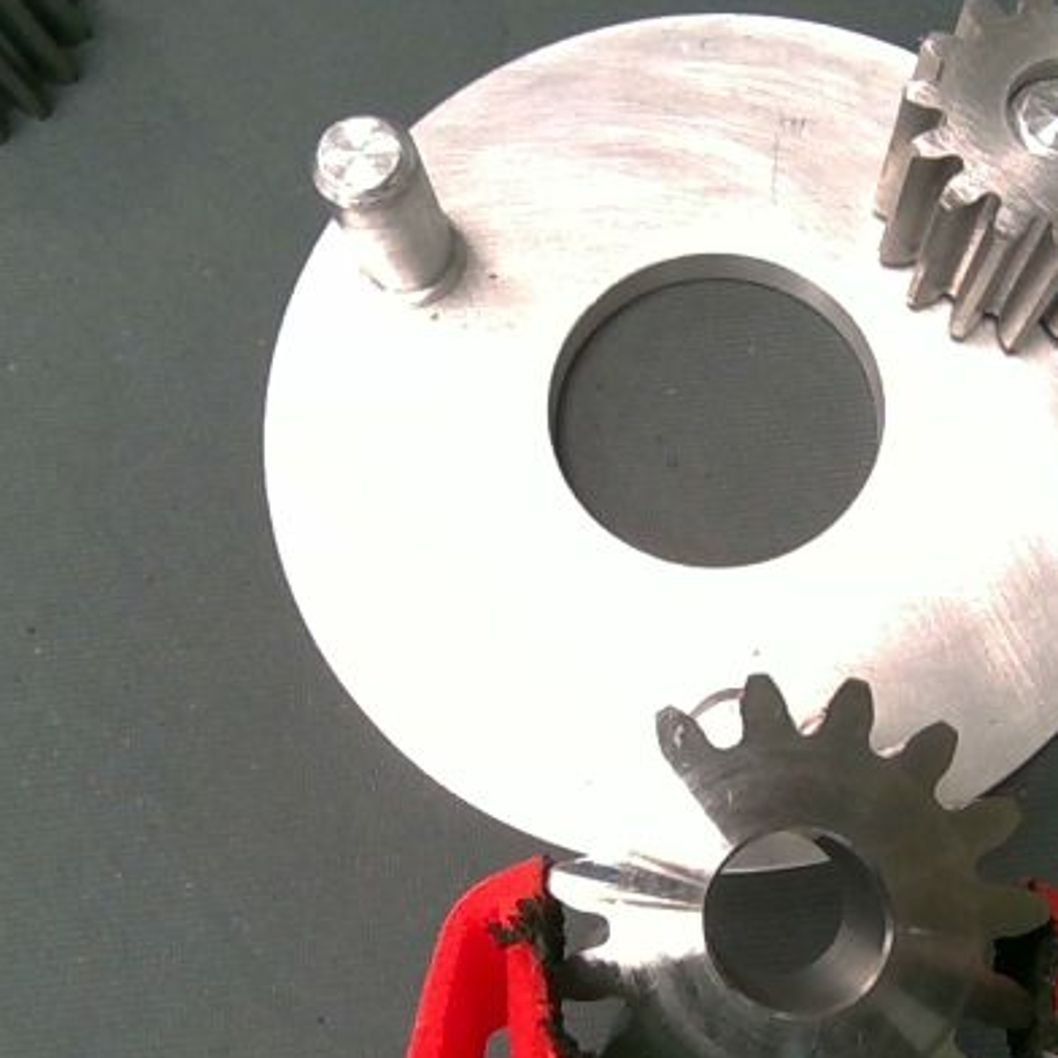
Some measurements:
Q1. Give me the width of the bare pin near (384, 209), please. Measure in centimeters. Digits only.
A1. 1.3

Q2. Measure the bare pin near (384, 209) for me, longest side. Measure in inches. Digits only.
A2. 1.1

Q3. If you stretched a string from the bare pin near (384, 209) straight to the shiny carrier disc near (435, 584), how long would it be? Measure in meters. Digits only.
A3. 0.050

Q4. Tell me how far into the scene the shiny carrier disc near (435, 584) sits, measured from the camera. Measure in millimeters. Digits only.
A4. 151

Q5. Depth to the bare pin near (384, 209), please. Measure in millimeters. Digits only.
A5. 136

